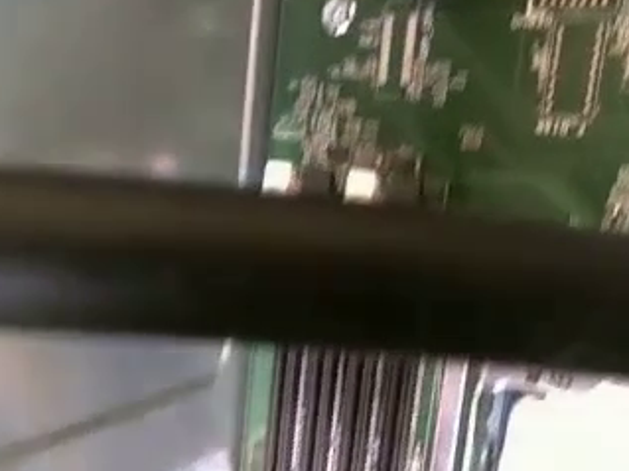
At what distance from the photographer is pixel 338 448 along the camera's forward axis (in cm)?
19.4

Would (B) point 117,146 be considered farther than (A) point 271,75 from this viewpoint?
No

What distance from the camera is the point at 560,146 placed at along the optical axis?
0.172 metres

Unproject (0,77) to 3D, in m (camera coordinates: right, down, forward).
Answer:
(-0.053, -0.026, 0.130)

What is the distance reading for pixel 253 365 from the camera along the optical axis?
0.668 ft

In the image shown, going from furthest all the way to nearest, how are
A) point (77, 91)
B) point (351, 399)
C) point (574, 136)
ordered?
point (351, 399)
point (574, 136)
point (77, 91)

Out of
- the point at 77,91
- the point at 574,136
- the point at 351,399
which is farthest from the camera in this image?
the point at 351,399

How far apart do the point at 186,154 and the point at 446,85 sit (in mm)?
60

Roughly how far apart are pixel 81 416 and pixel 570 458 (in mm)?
102

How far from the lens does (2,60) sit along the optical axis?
13.0 cm

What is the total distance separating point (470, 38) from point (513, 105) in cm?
1.8

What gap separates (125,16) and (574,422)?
12.3 centimetres

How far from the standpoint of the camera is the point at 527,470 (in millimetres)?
169

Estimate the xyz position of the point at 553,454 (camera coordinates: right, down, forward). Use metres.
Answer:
(0.051, 0.047, 0.166)

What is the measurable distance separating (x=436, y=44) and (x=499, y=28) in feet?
0.045

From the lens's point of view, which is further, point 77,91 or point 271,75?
point 271,75

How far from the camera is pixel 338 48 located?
192 millimetres

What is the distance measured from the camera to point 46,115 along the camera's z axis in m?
0.140

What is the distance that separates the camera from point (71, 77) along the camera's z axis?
144 mm

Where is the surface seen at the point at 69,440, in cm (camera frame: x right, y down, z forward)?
(-4.9, 4.1, 14.8)

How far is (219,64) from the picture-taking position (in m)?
0.187
